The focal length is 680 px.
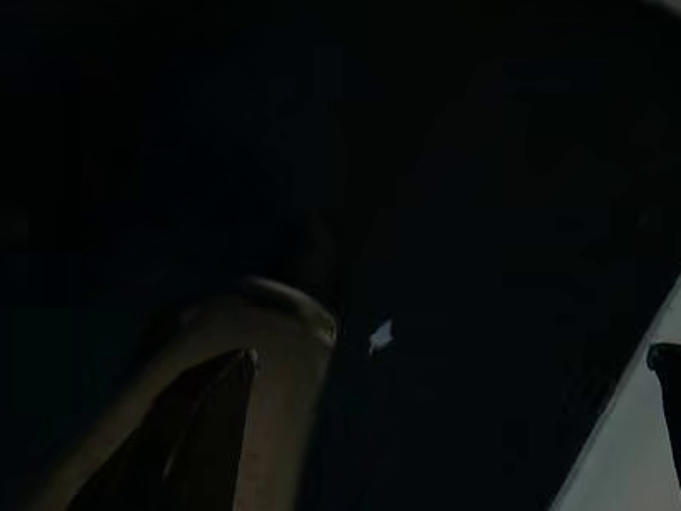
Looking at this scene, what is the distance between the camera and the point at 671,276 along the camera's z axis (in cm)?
61.9

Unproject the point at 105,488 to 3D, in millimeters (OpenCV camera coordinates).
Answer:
(-26, 26, 78)

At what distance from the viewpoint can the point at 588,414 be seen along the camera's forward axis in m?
0.642

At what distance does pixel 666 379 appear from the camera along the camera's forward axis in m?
0.103

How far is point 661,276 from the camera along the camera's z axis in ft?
2.034

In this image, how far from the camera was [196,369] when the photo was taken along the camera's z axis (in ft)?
0.341

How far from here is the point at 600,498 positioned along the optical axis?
0.651 metres

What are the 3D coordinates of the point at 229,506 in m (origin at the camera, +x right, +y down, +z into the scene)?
(-0.016, 0.037, 0.099)

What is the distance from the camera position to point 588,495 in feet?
2.137

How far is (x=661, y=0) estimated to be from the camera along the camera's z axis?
1.816 feet

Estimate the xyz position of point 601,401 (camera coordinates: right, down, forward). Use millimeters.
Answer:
(256, 143, 640)

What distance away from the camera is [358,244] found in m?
0.613
